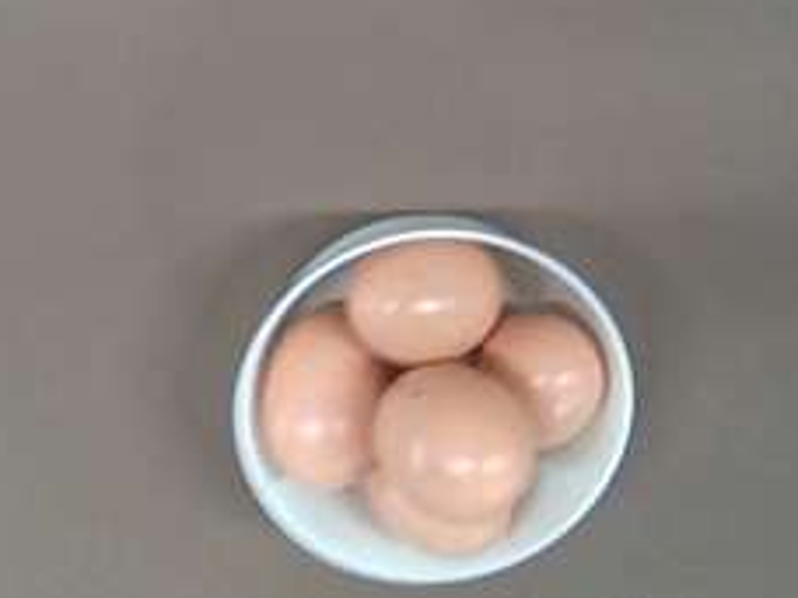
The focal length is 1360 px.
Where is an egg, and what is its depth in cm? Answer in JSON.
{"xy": [421, 295], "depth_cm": 39.4}
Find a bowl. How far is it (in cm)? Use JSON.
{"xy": [327, 522], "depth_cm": 42.4}
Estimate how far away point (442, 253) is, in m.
0.400
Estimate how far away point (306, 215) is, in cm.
43.6
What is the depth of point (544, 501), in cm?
42.5
